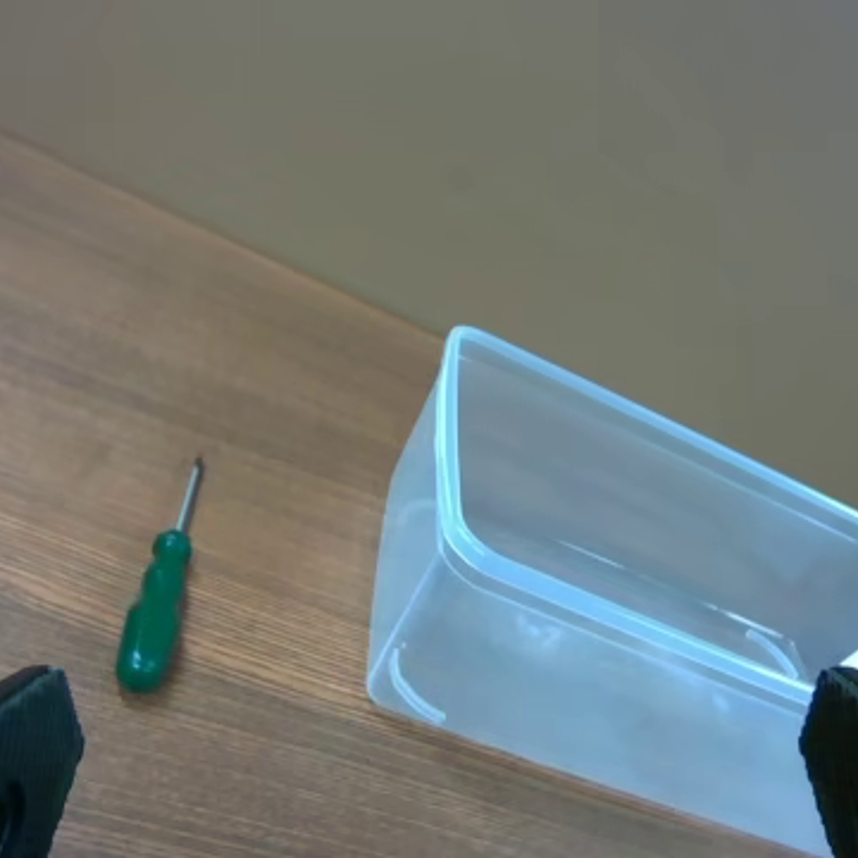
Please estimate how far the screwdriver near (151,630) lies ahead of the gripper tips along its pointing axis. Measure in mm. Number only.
141

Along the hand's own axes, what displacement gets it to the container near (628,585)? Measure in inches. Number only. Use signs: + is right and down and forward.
[4.1, 8.0, 11.5]

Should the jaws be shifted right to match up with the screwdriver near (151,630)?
No

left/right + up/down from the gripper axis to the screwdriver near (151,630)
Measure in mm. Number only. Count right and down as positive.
[-104, 109]

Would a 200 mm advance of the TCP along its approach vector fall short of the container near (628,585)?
Yes

